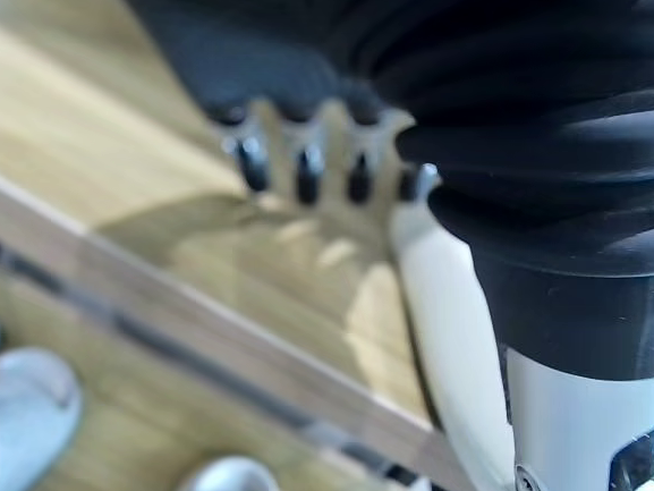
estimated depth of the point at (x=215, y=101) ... 4.4 inches
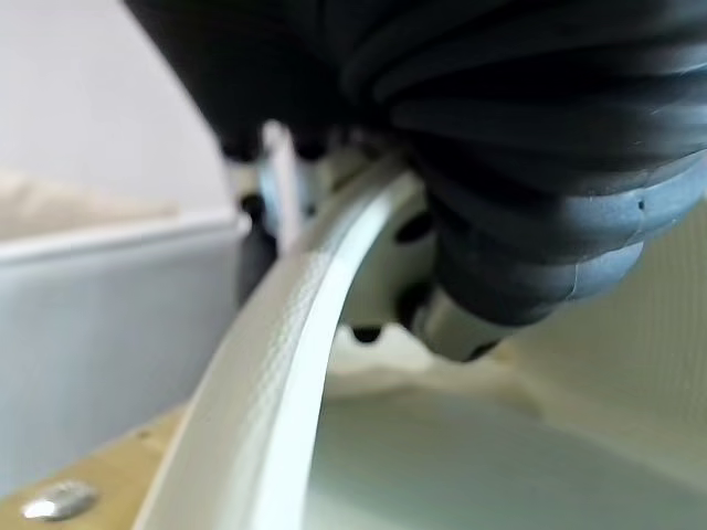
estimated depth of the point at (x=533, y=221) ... 2.6 inches
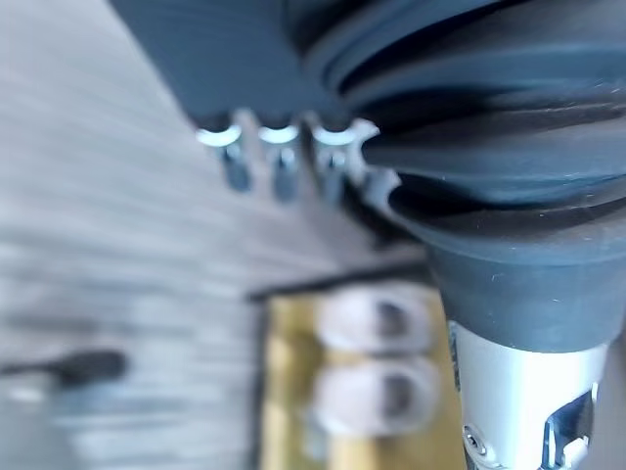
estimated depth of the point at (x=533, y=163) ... 2.4 inches
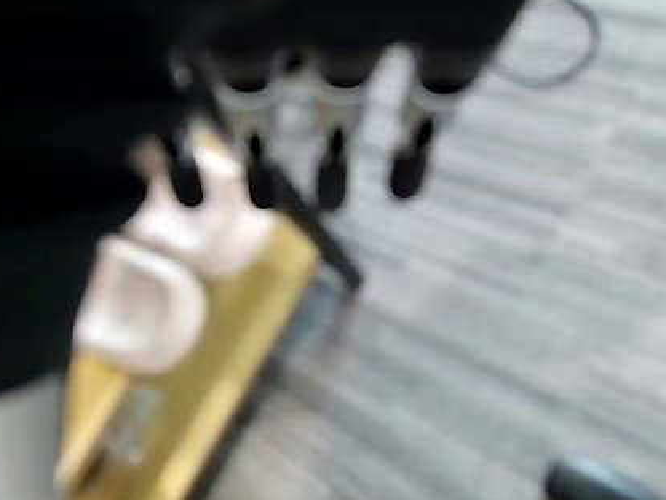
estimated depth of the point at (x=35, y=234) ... 2.7 inches
